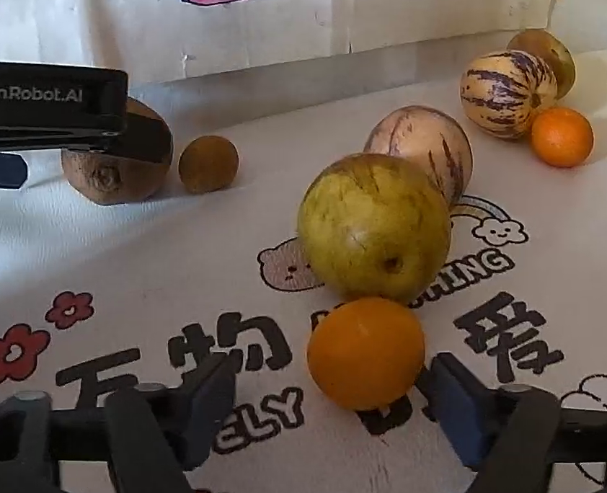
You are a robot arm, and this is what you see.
The spot at pixel (4, 190) closer than the spot at pixel (530, 340)? True or false? false
Need depth of the spot at pixel (390, 122) from the camera. Answer in inches. I'd say 8.7 in.
Is it the spot at pixel (297, 81) or the spot at pixel (536, 372) that's farther from the camera? It's the spot at pixel (297, 81).
Which is nearer to us in this shot, the spot at pixel (48, 377) or the spot at pixel (329, 47)? The spot at pixel (48, 377), I think.
The spot at pixel (48, 377) from the spot at pixel (297, 81), distance, in inches? It's about 8.4 in.
